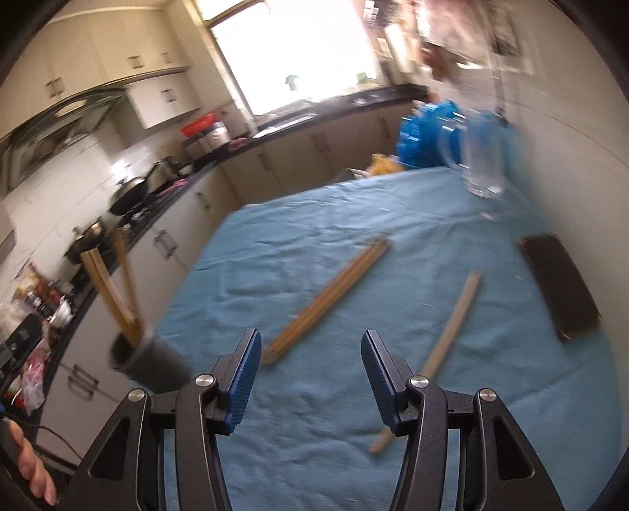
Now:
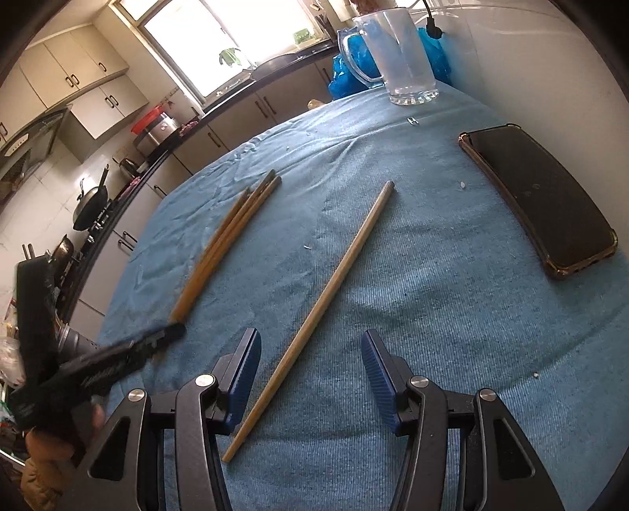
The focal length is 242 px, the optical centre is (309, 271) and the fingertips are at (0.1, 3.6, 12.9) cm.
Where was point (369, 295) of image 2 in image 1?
[470, 340]
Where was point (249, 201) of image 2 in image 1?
[369, 255]
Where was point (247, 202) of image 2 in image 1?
[367, 256]
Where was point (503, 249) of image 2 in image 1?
[537, 321]
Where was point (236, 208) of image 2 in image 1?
[356, 258]
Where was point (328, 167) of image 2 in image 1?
[430, 242]
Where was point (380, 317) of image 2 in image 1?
[476, 353]
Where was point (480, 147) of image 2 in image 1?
[533, 254]
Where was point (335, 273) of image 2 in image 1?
[448, 325]
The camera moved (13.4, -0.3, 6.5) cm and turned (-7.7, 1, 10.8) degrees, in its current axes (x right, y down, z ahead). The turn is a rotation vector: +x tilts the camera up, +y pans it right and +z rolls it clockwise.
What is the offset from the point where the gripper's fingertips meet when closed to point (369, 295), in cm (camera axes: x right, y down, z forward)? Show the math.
In image 1: (470, 340)
Lens distortion: too large to triangulate
Depth by eye ≈ 14.4 cm
Right of the camera = (x − centre x) × depth / focal length = (369 − 309) × 14.4 / 242 = 3.6 cm
Down from the camera = (y − centre y) × depth / focal length = (295 − 271) × 14.4 / 242 = 1.4 cm
From the fingertips = (right, down, depth) − fingertips = (3.6, 1.4, 14.4) − (0.1, 3.6, 12.9) = (3.5, -2.2, 1.5) cm
Would the fingertips close on that exact spot? no
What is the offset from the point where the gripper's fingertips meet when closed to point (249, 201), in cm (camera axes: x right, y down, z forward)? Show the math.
In image 1: (369, 255)
Lens distortion: small
Without the rotation = (369, 255) rotated by (7.7, -1, -10.8) degrees = (359, 211)
Parallax in x = 359 − 249 = 110 px
Pixels from centre = 359 − 309 = 50 px
Depth = (focal length × move right − pixels from centre × move ahead) / parallax = (242 × 13.4 − 50 × 6.5) / 110 = (3242.8 − 325) / 110 = 2917.8 / 110 = 26.5 cm
Right of the camera ≈ -7.0 cm
Down from the camera ≈ -8.2 cm
From the fingertips = (right, down, depth) − fingertips = (-7.0, -8.2, 26.5) − (0.1, 3.6, 12.9) = (-7.1, -11.8, 13.6) cm
Would the fingertips close on that exact spot? no
